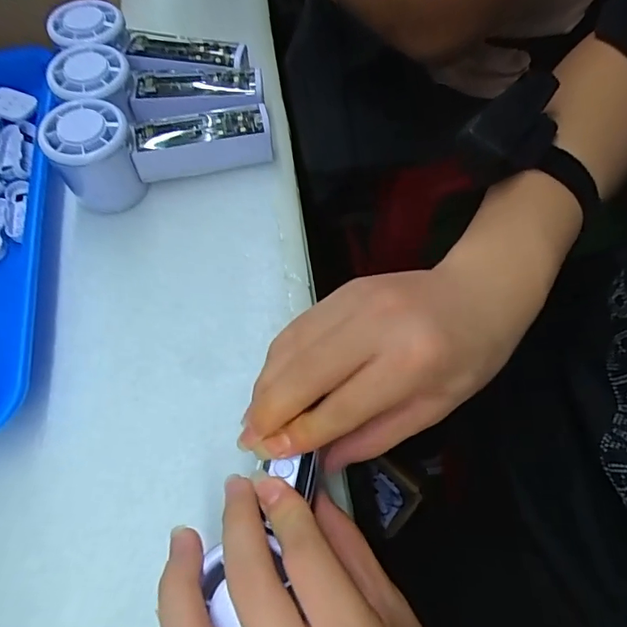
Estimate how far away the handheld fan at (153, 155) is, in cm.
33.7
